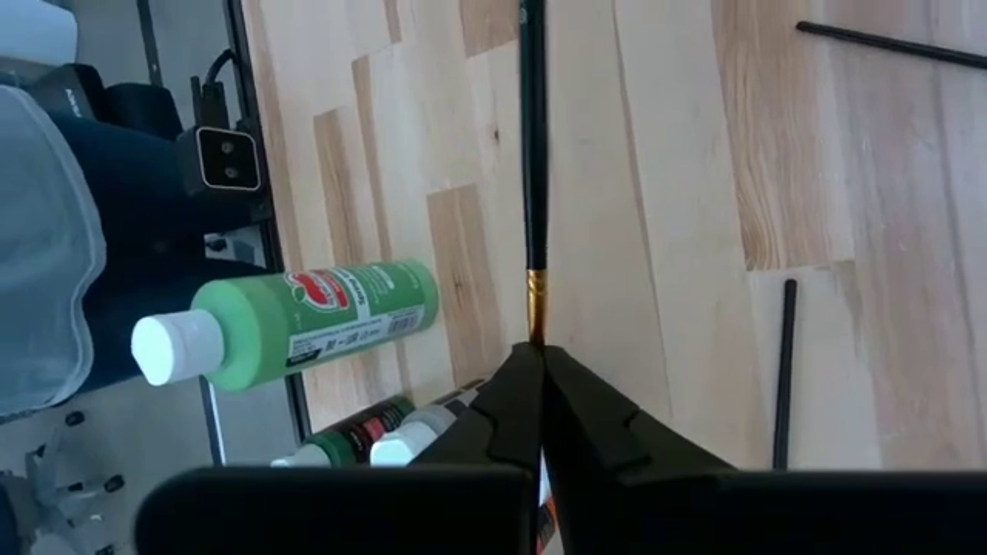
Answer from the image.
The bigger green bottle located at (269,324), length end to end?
16.2 centimeters

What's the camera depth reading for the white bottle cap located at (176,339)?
18.9 centimeters

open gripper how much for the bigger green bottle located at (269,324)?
4.5 centimeters

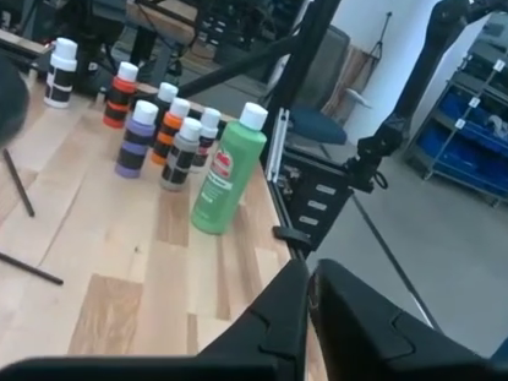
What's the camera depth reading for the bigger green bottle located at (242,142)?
44.6 centimeters

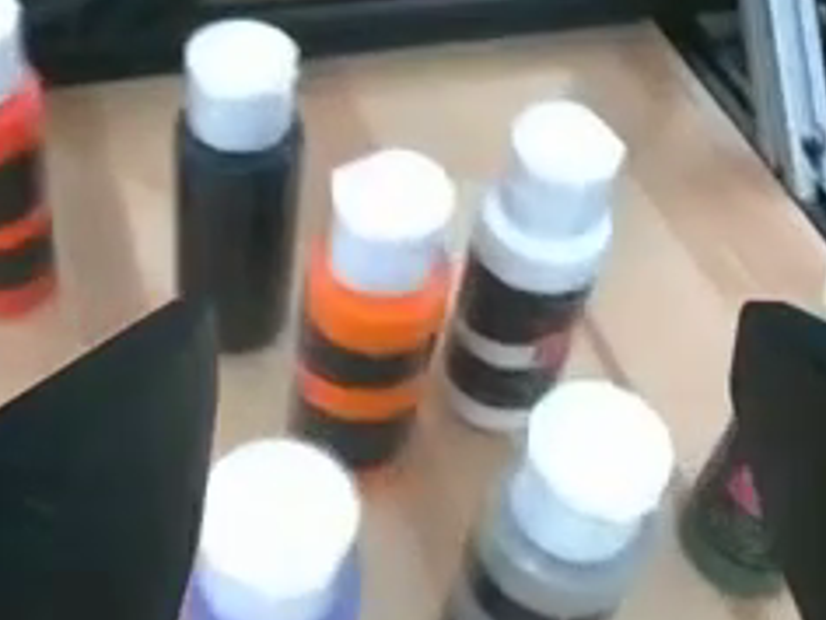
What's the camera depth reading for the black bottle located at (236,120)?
27.5 centimeters

